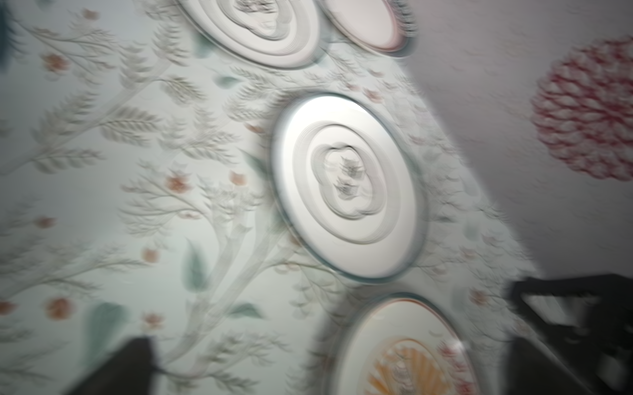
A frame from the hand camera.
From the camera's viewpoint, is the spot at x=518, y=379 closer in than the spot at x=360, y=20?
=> yes
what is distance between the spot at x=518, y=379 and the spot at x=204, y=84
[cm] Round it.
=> 30 centimetres
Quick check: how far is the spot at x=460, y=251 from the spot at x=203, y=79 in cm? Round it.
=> 33 centimetres
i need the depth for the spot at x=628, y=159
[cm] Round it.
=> 46 centimetres
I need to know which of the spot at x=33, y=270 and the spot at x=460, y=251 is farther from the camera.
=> the spot at x=460, y=251
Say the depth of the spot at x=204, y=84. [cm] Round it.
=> 31 centimetres
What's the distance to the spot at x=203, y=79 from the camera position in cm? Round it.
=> 32 centimetres
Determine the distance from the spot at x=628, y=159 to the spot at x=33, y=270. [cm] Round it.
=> 61 centimetres
